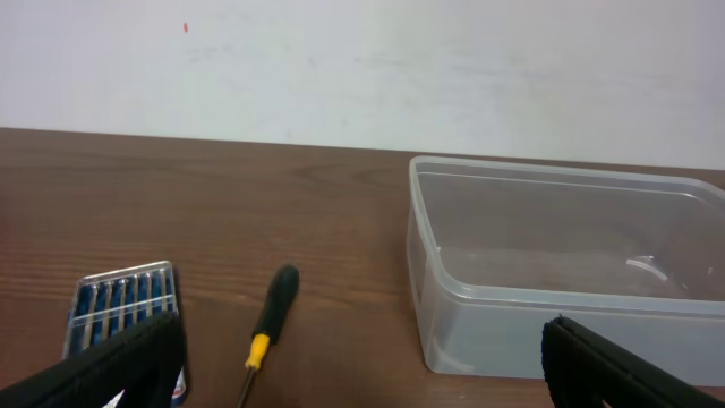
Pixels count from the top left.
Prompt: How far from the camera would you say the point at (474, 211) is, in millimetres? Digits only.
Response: 381

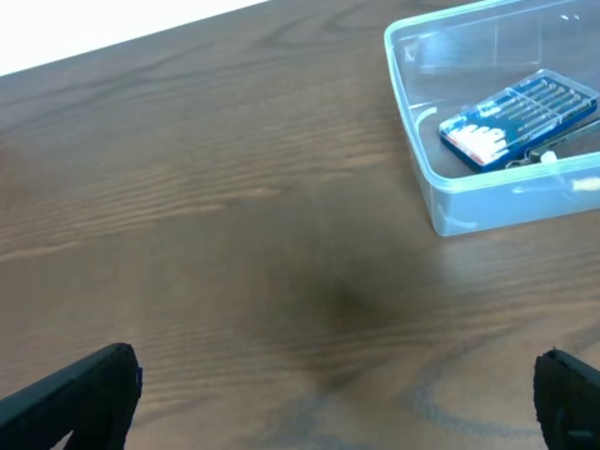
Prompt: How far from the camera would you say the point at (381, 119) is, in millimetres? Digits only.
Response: 434

